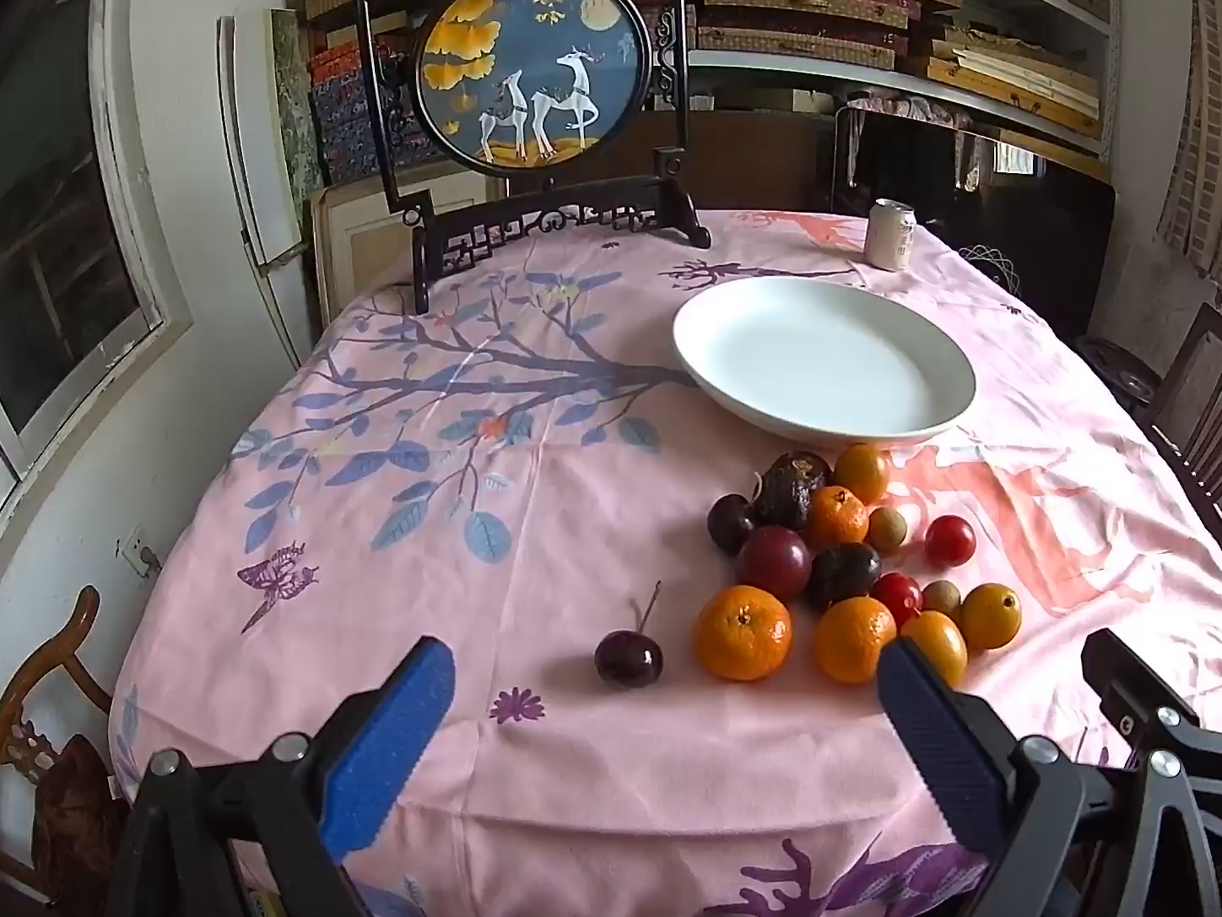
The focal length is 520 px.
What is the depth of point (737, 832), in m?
0.165
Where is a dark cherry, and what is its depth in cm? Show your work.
Pixel: (730, 521)
Opposite edges: (715, 543), (747, 500)
Size in pixels = √((747 − 715)² + (543 − 500)²) = 54 px
True size ≈ 2.9 cm
Distance = focal length × true size ÷ size in pixels = 520 × 2.9 ÷ 54 = 27.9 cm
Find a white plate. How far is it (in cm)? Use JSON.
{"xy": [814, 360], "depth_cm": 42.0}
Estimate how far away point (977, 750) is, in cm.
6.5
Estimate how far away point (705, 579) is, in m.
0.276
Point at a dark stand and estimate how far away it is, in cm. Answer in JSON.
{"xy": [453, 242], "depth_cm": 57.2}
